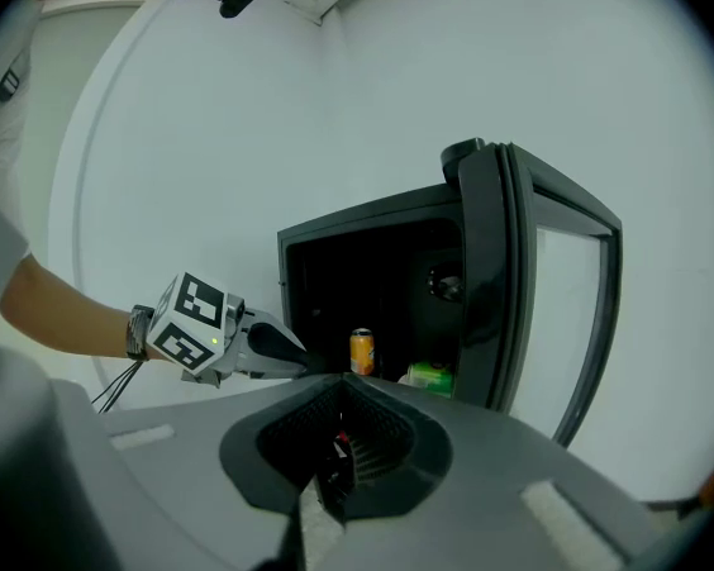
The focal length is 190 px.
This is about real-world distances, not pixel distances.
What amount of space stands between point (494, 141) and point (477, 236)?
54.1 cm

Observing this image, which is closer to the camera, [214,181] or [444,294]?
[444,294]

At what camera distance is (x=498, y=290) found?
0.104 meters

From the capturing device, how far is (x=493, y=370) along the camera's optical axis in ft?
0.352

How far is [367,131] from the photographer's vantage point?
633mm

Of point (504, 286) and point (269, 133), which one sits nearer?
point (504, 286)

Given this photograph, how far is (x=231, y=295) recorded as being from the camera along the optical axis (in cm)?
20.8

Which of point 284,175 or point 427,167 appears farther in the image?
point 284,175

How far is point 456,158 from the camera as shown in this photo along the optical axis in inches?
4.67

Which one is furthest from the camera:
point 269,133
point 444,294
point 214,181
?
point 269,133

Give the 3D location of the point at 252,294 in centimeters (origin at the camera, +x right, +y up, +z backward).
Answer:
(-34.4, -3.0, -57.9)

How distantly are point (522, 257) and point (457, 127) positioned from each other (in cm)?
61.2

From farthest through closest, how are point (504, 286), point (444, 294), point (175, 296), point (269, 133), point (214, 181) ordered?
point (269, 133)
point (214, 181)
point (444, 294)
point (175, 296)
point (504, 286)

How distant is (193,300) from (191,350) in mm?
49

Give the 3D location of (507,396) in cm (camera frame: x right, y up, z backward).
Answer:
(10.2, -7.5, -10.1)

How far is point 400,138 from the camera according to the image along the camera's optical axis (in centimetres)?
56.3

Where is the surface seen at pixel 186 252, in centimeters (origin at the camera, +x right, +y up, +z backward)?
(-49.0, 9.6, -43.2)

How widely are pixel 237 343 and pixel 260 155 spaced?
66.5 cm

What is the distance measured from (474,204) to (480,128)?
0.557 m

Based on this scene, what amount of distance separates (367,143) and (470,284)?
2.483ft

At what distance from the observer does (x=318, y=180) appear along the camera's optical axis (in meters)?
0.724

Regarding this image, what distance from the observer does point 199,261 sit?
46.0 cm

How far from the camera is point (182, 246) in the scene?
1.388 feet
